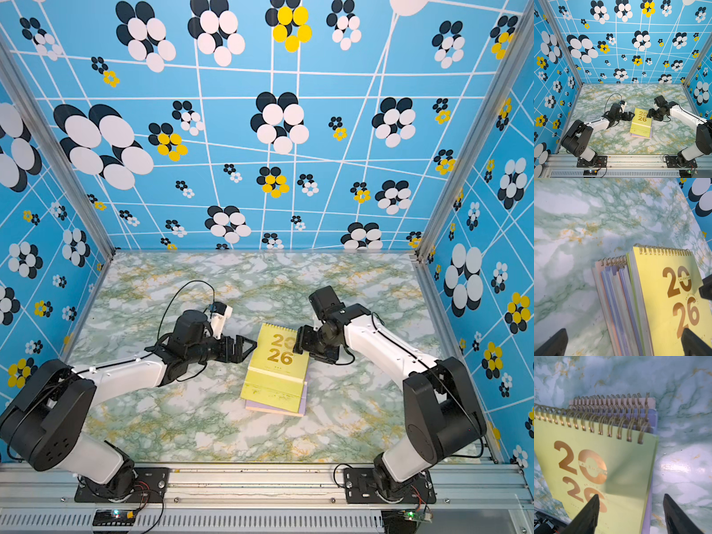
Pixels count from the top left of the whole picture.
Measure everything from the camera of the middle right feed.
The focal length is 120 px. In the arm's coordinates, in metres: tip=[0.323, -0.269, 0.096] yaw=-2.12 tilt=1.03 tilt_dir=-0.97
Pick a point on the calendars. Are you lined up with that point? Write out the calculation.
Calendars: pixel (657, 297)
Spot straight below the gripper: (588, 331)
Gap right in the picture ≈ 0.050 m
Gap up in the picture ≈ 0.034 m
Picture right, in the arm's axes = (cos(yaw), sin(yaw)) = (cos(-2.12), sin(-2.12)) = (-0.522, -0.853)
Picture up, in the arm's axes = (-sin(yaw), cos(yaw)) = (0.853, -0.522)
Move = gap right · picture right + gap up · picture up = 0.050 · (-0.522, -0.853) + 0.034 · (0.853, -0.522) = (0.003, -0.060) m
Target = tip + move = (0.323, -0.269) + (0.003, -0.060) = (0.326, -0.329) m
Distance to move = √(0.003² + (-0.060)²) = 0.060 m
Lined up (within 0.02 m)? 0.060 ≥ 0.02, so no
